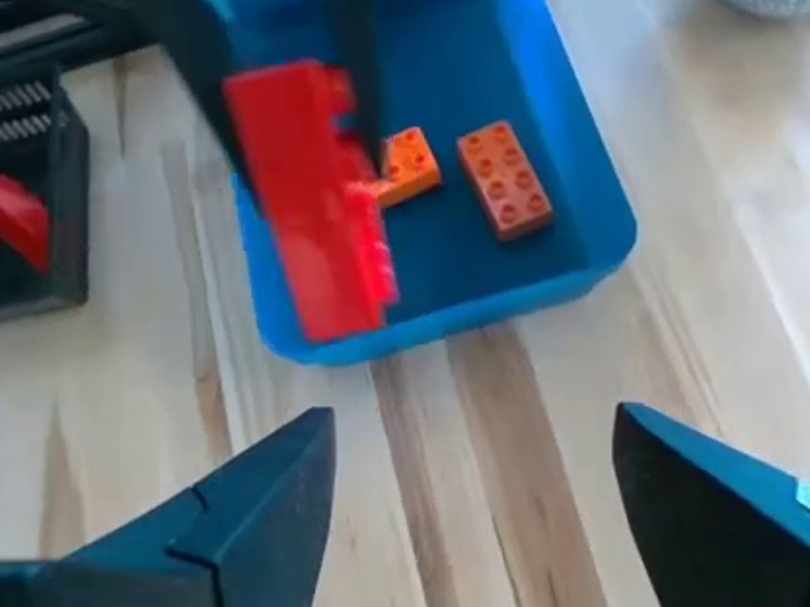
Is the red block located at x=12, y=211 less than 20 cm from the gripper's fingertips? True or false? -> False
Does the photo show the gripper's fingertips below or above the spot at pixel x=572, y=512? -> Above
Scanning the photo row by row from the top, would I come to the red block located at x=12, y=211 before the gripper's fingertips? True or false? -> True
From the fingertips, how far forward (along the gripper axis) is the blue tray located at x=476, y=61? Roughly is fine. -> ~34 cm
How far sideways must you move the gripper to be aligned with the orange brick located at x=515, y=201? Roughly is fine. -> Right by 4 cm
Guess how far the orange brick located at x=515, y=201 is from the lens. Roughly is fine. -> ~35 cm
